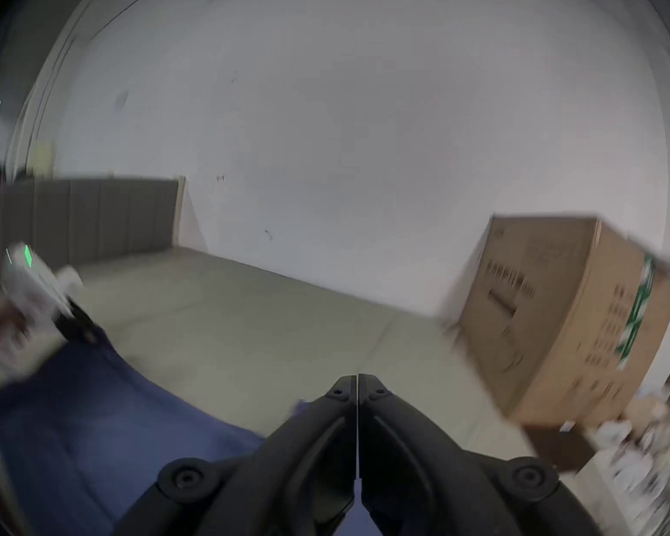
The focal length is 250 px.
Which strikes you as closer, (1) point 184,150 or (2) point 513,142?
(2) point 513,142

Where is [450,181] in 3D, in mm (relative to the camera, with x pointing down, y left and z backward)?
(-355, -460, -880)

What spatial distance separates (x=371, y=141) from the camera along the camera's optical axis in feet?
2.998

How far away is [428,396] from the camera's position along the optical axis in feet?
1.562

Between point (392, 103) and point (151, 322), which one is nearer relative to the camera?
point (151, 322)

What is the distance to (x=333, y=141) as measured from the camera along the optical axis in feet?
3.101

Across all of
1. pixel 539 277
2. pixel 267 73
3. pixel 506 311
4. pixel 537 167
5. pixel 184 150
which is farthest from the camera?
pixel 184 150

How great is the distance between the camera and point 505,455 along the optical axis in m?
0.300

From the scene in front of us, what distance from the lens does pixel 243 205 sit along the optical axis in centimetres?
108.1

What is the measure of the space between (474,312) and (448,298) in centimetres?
15.6

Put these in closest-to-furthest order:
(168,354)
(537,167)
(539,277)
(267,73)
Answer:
(168,354)
(539,277)
(537,167)
(267,73)

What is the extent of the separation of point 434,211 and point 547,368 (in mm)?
719

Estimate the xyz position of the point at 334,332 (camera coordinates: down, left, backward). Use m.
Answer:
(0.187, 0.003, -0.696)

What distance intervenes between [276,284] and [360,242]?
0.384 meters

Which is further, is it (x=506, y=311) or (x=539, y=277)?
(x=506, y=311)

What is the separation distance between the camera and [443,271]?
37.58 inches

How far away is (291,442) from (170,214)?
1.387 m

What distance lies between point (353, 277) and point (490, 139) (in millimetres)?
853

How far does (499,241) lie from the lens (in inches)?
30.00

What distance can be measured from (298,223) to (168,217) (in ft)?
2.363

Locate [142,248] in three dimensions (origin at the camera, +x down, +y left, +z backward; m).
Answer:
(-0.101, 0.931, -0.950)

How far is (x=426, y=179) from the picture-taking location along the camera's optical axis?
900 millimetres

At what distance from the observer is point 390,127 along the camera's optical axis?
886 millimetres
